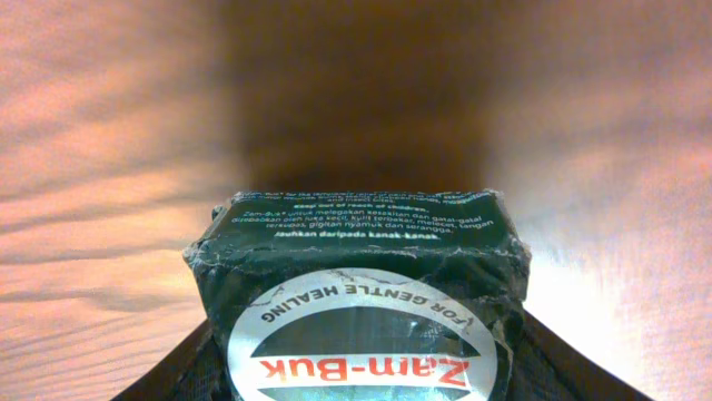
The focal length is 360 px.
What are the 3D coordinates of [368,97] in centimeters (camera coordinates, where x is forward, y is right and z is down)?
(9.3, 0.4, -2.6)

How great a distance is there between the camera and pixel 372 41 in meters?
0.09

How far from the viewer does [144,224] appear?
11.6 centimetres

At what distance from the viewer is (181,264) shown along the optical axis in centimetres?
12.1

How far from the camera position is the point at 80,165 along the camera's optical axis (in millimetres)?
110

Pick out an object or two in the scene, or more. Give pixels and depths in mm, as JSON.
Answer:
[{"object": "dark green box", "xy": [362, 238], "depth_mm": 63}, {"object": "round white label", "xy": [367, 339], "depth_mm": 65}]

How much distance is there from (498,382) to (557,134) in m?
0.06

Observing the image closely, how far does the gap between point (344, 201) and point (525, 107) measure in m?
0.05

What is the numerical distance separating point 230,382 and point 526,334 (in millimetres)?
57

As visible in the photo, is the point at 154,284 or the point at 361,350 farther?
the point at 154,284

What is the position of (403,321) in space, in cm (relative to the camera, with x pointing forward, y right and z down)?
(6.3, 0.9, 2.1)

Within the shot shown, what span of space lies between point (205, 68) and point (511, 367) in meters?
0.10

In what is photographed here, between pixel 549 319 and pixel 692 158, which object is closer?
pixel 692 158

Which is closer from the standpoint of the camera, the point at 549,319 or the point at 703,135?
the point at 703,135

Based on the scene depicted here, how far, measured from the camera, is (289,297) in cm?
6.3

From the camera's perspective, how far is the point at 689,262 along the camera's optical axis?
10.0 centimetres

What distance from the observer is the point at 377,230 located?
0.07 metres

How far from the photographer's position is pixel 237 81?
0.313 feet
